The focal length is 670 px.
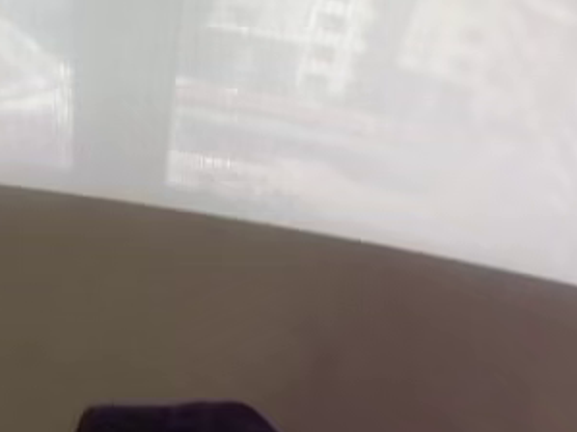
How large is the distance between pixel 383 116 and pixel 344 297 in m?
0.28

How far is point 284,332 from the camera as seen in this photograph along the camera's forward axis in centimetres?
25.5

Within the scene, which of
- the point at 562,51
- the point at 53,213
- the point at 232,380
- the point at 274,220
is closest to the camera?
the point at 232,380

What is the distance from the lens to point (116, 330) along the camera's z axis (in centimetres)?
23.8

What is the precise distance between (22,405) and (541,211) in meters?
0.50

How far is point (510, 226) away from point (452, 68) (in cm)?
17.3

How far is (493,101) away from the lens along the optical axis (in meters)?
0.51

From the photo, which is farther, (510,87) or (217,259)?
(510,87)

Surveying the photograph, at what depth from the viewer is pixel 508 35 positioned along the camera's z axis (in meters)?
0.48

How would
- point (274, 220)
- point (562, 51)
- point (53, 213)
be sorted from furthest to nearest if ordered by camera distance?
1. point (274, 220)
2. point (562, 51)
3. point (53, 213)

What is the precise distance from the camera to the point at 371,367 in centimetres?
25.2

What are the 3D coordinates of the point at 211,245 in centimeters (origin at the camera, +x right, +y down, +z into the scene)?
(-3.2, 1.2, 27.9)

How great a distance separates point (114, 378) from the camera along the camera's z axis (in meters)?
0.22

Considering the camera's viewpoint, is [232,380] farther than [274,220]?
No

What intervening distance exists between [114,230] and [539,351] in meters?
0.19

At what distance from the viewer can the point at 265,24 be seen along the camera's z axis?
1.547ft

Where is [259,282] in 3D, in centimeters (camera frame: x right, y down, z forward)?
(-1.2, 2.7, 27.0)

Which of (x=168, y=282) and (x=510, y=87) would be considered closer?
(x=168, y=282)

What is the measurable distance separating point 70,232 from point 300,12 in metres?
0.27

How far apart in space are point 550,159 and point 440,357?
344 millimetres

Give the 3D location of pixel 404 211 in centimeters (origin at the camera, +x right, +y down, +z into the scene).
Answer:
(10.2, -0.6, 58.3)

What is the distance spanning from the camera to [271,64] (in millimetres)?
493

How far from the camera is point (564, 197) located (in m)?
0.57
